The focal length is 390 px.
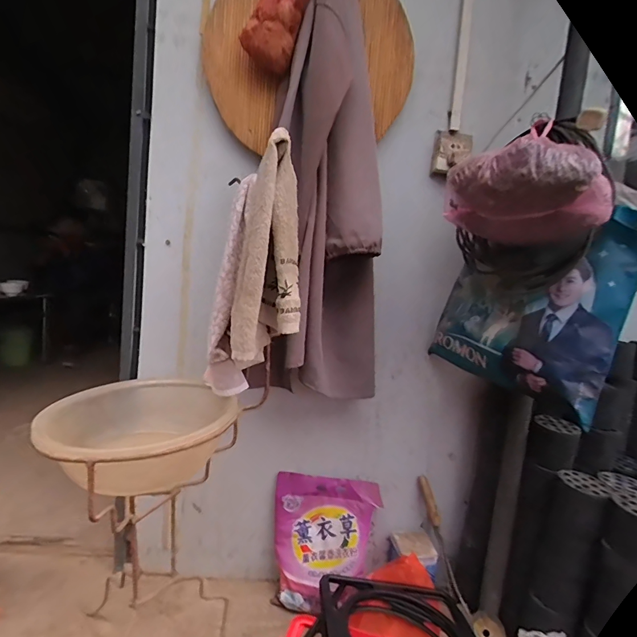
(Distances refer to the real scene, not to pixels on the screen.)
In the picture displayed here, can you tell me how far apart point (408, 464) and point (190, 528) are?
2.081 feet

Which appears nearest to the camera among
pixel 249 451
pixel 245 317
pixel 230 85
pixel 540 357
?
pixel 245 317

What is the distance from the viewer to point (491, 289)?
32.98 inches

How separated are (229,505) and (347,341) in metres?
0.601

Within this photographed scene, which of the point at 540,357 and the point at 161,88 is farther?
the point at 161,88

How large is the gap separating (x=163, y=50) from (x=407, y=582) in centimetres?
144.0

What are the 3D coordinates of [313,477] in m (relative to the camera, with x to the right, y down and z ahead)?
(-0.015, 0.438, 1.063)

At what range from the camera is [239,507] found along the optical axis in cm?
110.1

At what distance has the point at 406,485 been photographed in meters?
1.097

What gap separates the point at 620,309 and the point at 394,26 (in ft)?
2.863

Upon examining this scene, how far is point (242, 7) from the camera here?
934mm

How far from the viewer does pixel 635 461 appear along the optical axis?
95.9 cm

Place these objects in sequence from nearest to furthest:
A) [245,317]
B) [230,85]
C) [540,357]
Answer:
[245,317]
[540,357]
[230,85]

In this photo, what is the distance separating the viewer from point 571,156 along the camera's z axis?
23.85 inches

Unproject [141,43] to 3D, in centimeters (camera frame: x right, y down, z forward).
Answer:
(-43.5, -67.6, 94.7)

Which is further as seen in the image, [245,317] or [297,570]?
[297,570]

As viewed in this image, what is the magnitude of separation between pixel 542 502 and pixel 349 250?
0.720m

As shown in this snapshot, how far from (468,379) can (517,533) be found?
383 millimetres

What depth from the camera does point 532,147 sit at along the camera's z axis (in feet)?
2.131

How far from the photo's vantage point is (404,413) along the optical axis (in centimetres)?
107.1

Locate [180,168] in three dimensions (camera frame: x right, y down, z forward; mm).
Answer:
(-352, -382, 983)

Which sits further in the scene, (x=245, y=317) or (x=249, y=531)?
(x=249, y=531)

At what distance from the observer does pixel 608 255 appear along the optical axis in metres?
0.711
